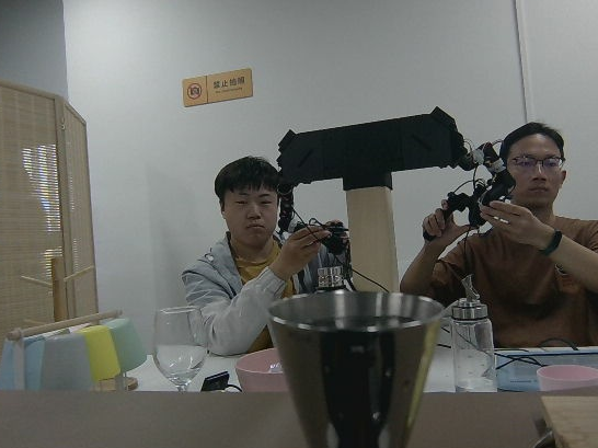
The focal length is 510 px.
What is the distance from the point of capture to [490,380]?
0.71 metres

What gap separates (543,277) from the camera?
4.653ft

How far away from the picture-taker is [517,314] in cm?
144.4

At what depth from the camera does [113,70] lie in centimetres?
288.0

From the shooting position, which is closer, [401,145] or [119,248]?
[401,145]

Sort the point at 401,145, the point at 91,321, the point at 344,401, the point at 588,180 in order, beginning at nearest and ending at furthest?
the point at 344,401 → the point at 91,321 → the point at 401,145 → the point at 588,180

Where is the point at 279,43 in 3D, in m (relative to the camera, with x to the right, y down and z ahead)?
(-0.096, -0.918, 2.605)

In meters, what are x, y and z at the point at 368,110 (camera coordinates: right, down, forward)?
(0.337, -0.552, 2.464)

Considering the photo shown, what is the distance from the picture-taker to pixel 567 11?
2.21 metres

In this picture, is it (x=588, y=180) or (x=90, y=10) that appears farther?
(x=90, y=10)

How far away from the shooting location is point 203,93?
2714 millimetres

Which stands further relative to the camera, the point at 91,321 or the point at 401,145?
the point at 401,145

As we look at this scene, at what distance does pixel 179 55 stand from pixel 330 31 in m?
0.83

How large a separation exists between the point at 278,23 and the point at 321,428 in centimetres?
271.5

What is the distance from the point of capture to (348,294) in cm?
15.4

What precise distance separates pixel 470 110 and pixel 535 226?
1.33 metres

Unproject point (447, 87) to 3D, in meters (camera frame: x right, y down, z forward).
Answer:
(0.692, -0.639, 2.359)

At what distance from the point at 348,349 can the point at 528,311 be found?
148.3 centimetres

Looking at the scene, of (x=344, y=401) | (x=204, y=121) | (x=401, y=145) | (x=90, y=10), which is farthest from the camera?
(x=90, y=10)

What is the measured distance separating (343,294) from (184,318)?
23.38 inches

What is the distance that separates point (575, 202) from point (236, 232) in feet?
5.10

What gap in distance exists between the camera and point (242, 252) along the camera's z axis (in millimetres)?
1520

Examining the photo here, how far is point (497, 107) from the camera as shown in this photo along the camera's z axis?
2.29 metres
